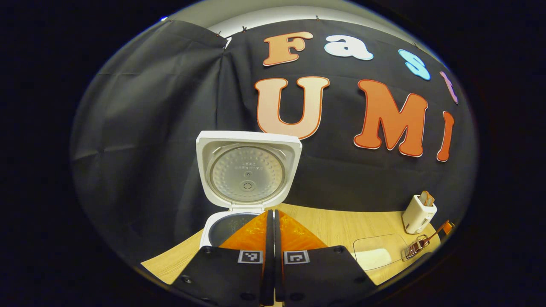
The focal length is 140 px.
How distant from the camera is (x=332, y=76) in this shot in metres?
0.429

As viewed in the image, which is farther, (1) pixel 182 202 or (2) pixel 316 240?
(1) pixel 182 202

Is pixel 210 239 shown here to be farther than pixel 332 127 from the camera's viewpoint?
No

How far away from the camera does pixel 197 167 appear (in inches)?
26.72

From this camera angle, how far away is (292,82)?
20.56 inches

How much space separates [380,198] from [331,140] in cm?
42.8

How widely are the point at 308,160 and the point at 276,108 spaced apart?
30.2 centimetres

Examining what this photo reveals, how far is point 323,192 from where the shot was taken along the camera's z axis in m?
0.599

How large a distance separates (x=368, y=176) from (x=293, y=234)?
1.821ft

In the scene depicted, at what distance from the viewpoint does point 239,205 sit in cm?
37.7

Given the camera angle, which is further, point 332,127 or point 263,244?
point 332,127

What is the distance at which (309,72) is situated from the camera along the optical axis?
473 mm

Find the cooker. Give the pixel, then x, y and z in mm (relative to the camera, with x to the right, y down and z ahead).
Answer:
[239, 213], at (-102, 196, 369)

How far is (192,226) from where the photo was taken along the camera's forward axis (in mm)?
605

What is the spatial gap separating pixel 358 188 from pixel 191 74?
1101 mm

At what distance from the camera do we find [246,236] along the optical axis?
0.092 meters

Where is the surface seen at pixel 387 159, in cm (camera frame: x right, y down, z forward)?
(47.7, 1.7, 42.2)

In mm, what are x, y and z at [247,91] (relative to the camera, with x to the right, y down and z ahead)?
(-147, -412, 675)
